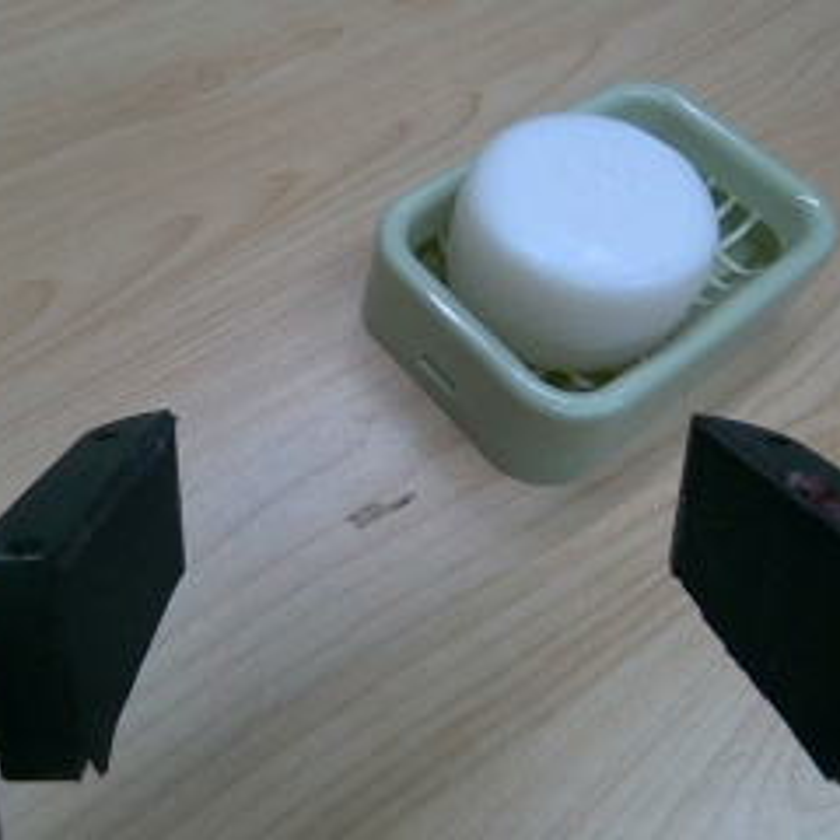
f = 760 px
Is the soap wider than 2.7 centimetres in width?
Yes

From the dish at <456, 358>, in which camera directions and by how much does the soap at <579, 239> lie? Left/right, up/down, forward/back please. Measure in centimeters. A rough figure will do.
right: 3, then up: 3, then back: 1

